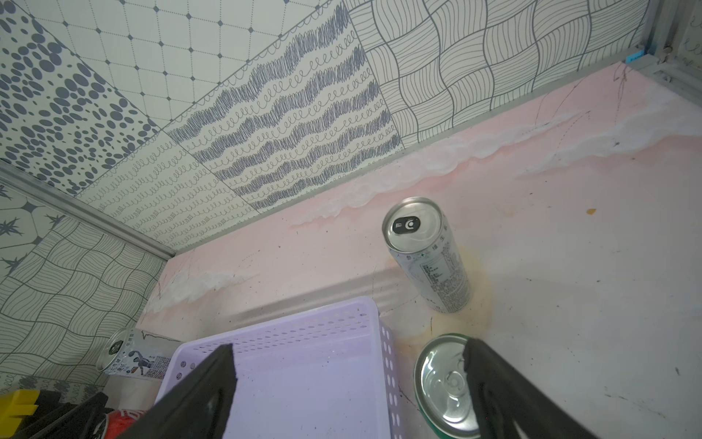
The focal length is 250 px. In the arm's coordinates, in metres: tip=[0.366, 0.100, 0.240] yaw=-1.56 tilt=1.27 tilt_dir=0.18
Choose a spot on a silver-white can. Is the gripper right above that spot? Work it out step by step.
Silver-white can: at (418, 233)
Going straight down, the gripper lands at: (428, 403)
Gap right in the image ≈ 0.023 m, ignoring height (the point only appears left of the landing spot because of the viewpoint)
Gap up in the image ≈ 0.103 m
Image right, in the arm's axes = (cos(yaw), sin(yaw)) = (cos(-1.56), sin(-1.56)) = (0.011, -1.000)
Image up, in the arm's axes = (-sin(yaw), cos(yaw)) = (1.000, 0.011)
Move = gap right × image right + gap up × image up = 0.023 × (0.011, -1.000) + 0.103 × (1.000, 0.011) = (0.103, -0.022) m
Goal = tip + move = (0.366, 0.100) + (0.103, -0.022) = (0.469, 0.078) m
Length of the move = √(0.103² + (-0.022)²) = 0.105 m
Lined up (within 0.02 m)? 0.105 ≥ 0.02, so no
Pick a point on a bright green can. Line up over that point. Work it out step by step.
Bright green can: at (442, 394)
Going straight down, the gripper lands at: (428, 403)
Gap right in the image ≈ 0.010 m
Gap up in the image ≈ 0.004 m
Image right, in the arm's axes = (cos(yaw), sin(yaw)) = (cos(-1.56), sin(-1.56)) = (0.011, -1.000)
Image up, in the arm's axes = (-sin(yaw), cos(yaw)) = (1.000, 0.011)
Move = gap right × image right + gap up × image up = 0.010 × (0.011, -1.000) + 0.004 × (1.000, 0.011) = (0.004, -0.010) m
Goal = tip + move = (0.366, 0.100) + (0.004, -0.010) = (0.370, 0.090) m
Length of the move = √(0.004² + (-0.010)²) = 0.011 m
Lined up before moving (within 0.02 m)? 0.011 < 0.02, so yes
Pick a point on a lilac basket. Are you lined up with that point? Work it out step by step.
Lilac basket: at (313, 360)
Going straight down, the gripper lands at: (428, 403)
Gap right in the image ≈ -0.178 m
Gap up in the image ≈ 0.071 m
Image right, in the arm's axes = (cos(yaw), sin(yaw)) = (cos(-1.56), sin(-1.56)) = (0.011, -1.000)
Image up, in the arm's axes = (-sin(yaw), cos(yaw)) = (1.000, 0.011)
Move = gap right × image right + gap up × image up = -0.178 × (0.011, -1.000) + 0.071 × (1.000, 0.011) = (0.069, 0.179) m
Goal = tip + move = (0.366, 0.100) + (0.069, 0.179) = (0.435, 0.279) m
Length of the move = √(0.069² + 0.179²) = 0.192 m
Lined up (within 0.02 m)? 0.192 ≥ 0.02, so no
